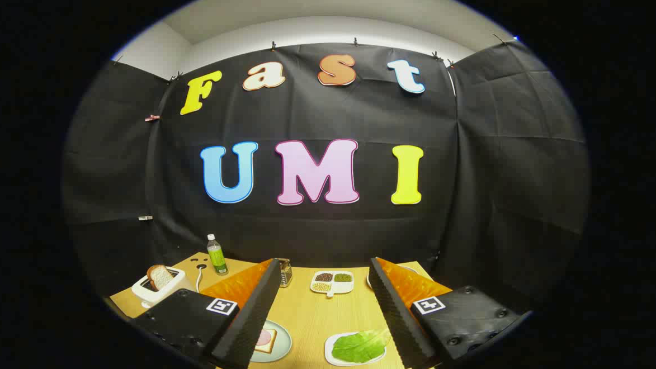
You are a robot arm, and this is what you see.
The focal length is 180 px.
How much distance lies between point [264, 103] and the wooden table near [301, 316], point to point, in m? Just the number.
1.048
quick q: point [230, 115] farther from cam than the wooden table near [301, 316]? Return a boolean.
True
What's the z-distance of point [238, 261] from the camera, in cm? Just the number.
78.8
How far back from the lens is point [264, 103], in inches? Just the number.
32.1
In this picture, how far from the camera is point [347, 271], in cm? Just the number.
68.0
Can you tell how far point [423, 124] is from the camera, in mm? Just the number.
820
